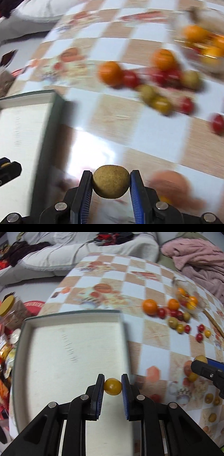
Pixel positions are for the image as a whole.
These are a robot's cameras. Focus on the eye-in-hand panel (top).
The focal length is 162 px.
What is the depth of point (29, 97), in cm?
25.6
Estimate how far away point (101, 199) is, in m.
0.187
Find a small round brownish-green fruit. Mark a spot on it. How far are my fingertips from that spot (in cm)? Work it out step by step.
Where the fingertips would meet: at (111, 179), depth: about 12.9 cm
Small round brownish-green fruit: at (111, 184), depth: about 10.4 cm
Forward = object depth - fingertip depth = 10.4 - 12.9 = -2.5 cm
Right of the fingertips: about -0.1 cm
Down from the fingertips: about -0.4 cm
Straight-line distance = sqrt(forward^2 + right^2 + down^2) = sqrt((-2.5)^2 + (-0.1)^2 + (-0.4)^2) = 2.5 cm
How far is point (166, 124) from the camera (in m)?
0.191
